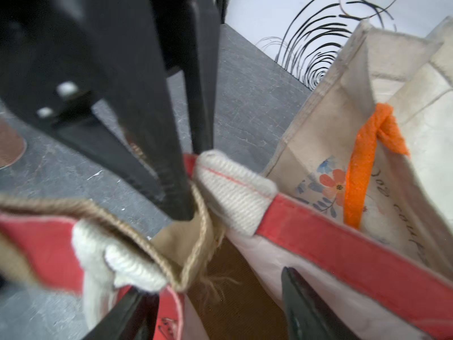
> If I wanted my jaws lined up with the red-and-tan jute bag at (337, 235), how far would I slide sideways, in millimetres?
48 mm right to line up with the red-and-tan jute bag at (337, 235).
